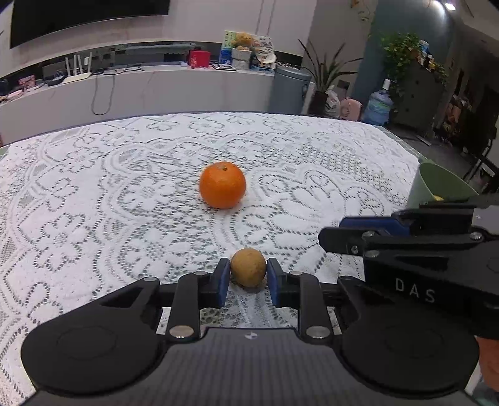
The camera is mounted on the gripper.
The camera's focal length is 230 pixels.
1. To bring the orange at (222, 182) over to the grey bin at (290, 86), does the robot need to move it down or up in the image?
up
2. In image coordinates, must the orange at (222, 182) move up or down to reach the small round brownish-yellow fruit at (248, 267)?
down
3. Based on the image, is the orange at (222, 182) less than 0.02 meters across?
no
